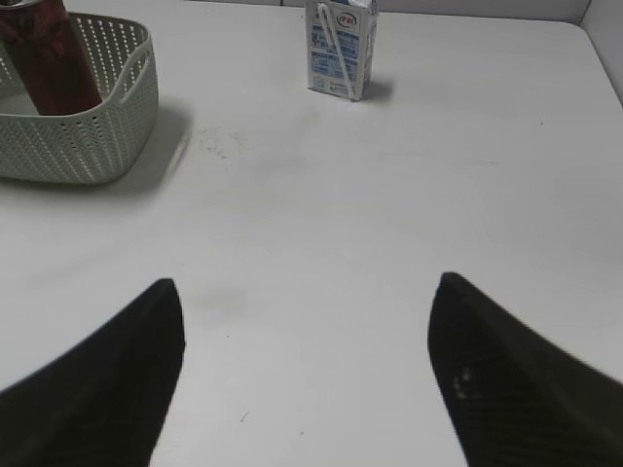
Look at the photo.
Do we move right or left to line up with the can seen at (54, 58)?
left
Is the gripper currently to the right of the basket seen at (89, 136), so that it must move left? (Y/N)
Y
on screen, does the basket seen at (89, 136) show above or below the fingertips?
above
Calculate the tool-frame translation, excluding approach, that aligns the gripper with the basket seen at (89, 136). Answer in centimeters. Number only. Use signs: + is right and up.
-16.3, -2.4
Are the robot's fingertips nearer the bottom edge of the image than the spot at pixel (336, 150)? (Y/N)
Y
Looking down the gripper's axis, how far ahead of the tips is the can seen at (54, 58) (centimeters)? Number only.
29.6
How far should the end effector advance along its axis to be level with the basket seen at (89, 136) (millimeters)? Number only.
265
